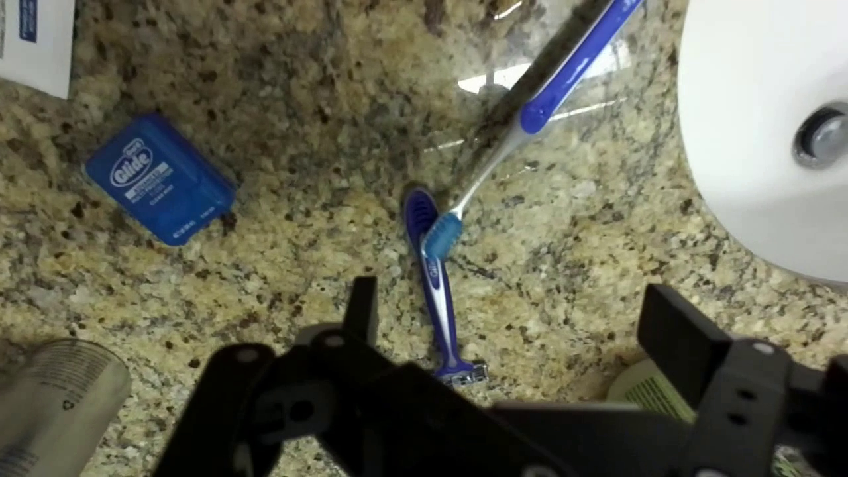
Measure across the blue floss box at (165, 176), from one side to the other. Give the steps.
True span ≈ 4.1 cm
Edge pixels: (130, 215), (194, 147)
Apparent span = √((194 - 130)² + (215 - 147)²) = 93 px
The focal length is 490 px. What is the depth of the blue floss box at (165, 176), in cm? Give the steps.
Depth = focal length · true span / apparent span = 490 · 4.1 / 93 = 21.6 cm
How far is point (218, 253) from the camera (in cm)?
24.3
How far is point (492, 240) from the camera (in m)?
0.247
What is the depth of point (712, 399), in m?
0.090
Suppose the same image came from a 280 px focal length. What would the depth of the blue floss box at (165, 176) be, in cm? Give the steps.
Depth = focal length · true span / apparent span = 280 · 4.1 / 93 = 12.3 cm
